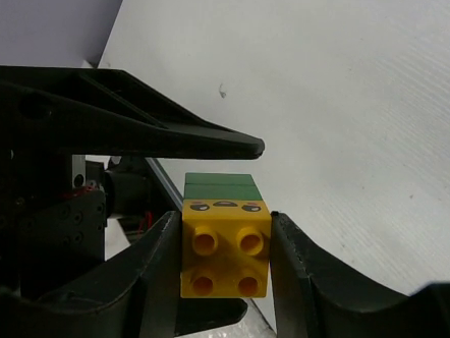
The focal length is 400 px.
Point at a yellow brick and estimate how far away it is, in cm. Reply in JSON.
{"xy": [225, 232], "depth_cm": 13.4}
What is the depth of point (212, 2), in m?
0.474
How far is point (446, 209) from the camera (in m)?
0.288
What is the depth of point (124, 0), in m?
0.619
